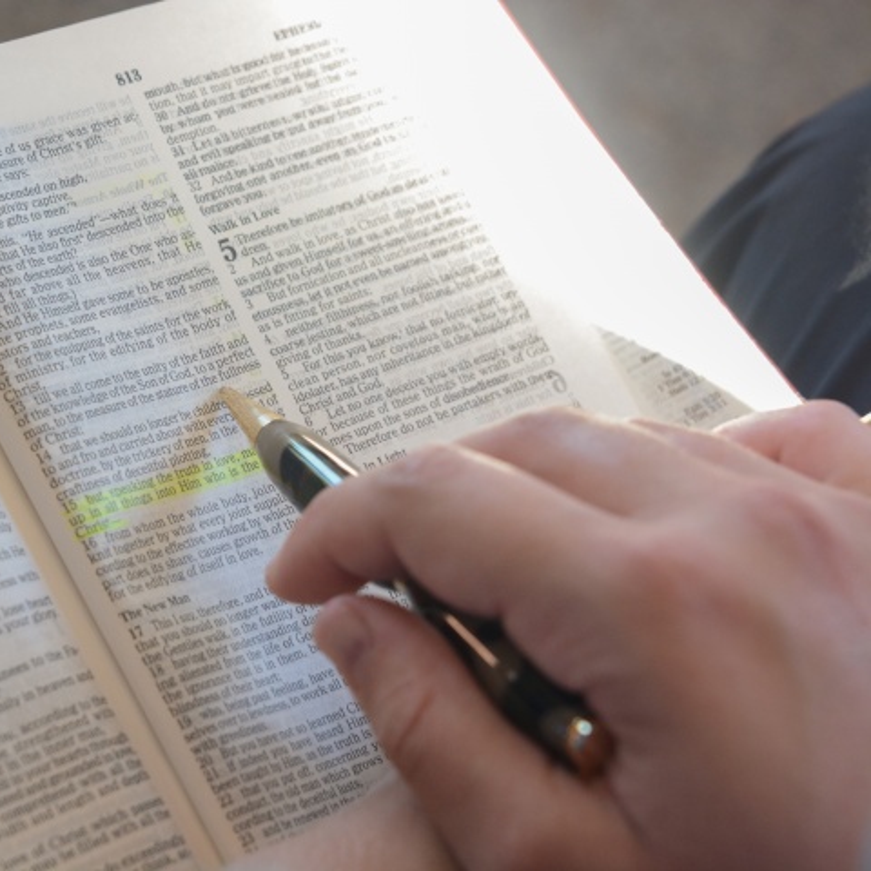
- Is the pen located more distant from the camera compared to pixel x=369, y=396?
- No.
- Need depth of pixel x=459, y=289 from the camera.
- Maybe 556 mm.
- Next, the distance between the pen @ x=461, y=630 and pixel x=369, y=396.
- Close to 133 mm.
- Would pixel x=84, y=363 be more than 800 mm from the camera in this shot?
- No.
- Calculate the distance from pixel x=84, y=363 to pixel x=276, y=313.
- Best guess: 62 mm.
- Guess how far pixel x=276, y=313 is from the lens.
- 548 mm.
